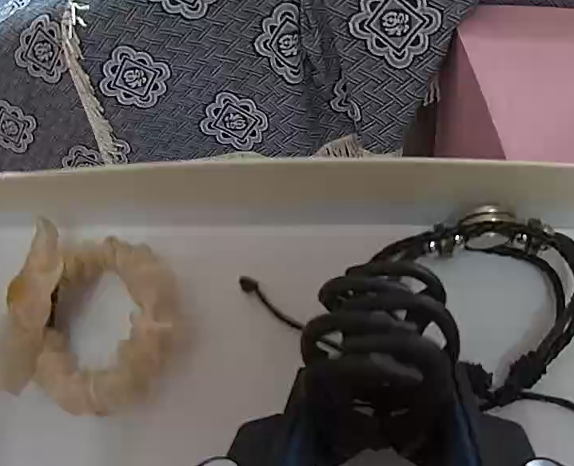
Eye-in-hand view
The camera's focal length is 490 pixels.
Where along the depth axis is the point at [433, 187], counting from the camera? Answer: 15.0cm
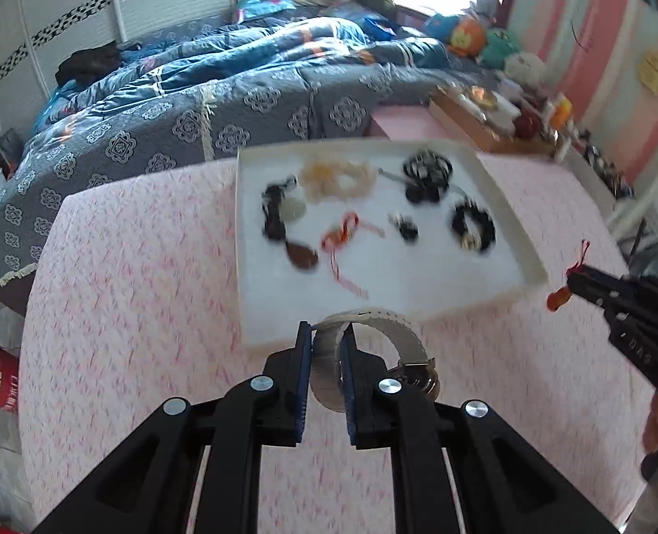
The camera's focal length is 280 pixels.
Where along the depth axis is the point at [174, 215], counting from the camera? Answer: 30.0cm
